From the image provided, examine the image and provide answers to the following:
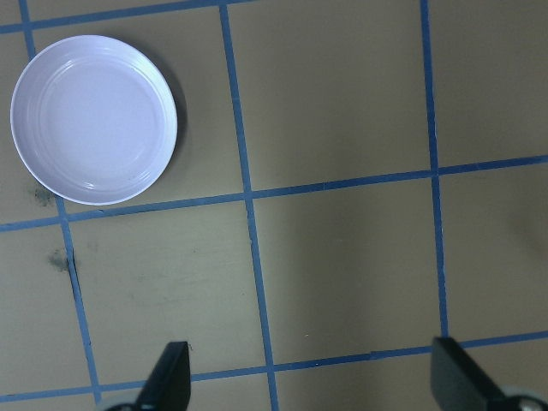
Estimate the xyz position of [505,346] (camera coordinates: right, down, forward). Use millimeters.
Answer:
(310, 196, 539)

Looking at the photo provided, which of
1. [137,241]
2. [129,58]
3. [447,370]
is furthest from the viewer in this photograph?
[137,241]

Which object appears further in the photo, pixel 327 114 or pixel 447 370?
pixel 327 114

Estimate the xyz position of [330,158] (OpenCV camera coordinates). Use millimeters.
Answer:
(66, -56, 503)

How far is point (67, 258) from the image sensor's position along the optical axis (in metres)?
0.52

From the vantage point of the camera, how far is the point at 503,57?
488 mm

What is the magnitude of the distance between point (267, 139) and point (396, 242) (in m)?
0.22

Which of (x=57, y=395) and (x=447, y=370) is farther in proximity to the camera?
(x=57, y=395)

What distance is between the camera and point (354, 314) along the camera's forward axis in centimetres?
53.2

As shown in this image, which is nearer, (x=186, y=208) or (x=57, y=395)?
(x=186, y=208)

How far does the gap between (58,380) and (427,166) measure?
1.883 ft

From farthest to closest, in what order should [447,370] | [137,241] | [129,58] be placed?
[137,241]
[129,58]
[447,370]

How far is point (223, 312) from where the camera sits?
0.53 meters

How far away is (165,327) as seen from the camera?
1.748 ft

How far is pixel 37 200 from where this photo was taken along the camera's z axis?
508mm

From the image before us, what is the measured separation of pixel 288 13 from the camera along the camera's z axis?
18.87 inches

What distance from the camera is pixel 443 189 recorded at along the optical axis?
1.672 ft

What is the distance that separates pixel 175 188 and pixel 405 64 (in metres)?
0.33

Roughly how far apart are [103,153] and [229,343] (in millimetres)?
299

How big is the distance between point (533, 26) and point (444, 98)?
0.449 feet

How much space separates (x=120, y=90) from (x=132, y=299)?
27.0cm

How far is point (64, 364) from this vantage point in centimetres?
53.9

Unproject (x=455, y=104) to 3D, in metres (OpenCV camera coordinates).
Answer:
(0.221, -0.124, 0.495)
